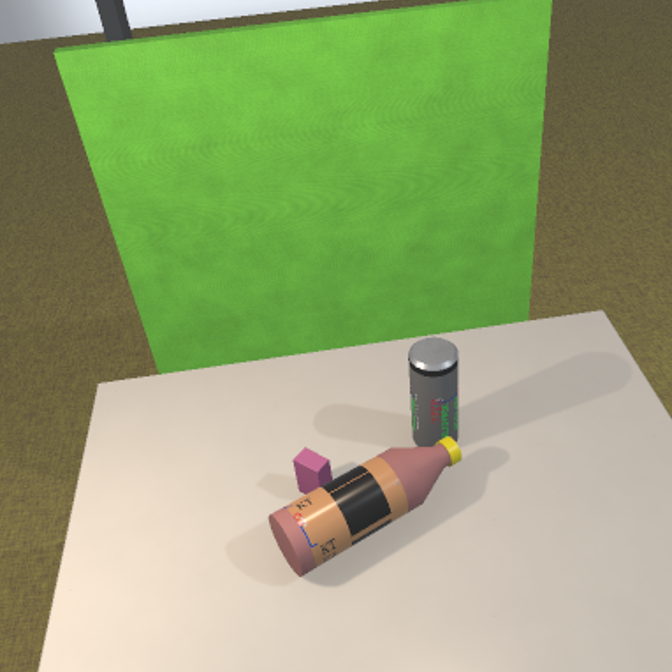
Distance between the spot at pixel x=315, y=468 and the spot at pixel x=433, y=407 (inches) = 5.6
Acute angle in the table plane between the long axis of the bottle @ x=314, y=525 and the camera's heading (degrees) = 63
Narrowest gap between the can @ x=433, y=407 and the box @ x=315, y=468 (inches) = 4.3
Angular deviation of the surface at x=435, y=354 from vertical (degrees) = 90
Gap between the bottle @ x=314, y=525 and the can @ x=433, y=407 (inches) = 0.4
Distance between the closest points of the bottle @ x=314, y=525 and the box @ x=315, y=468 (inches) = 0.5
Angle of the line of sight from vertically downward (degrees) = 51
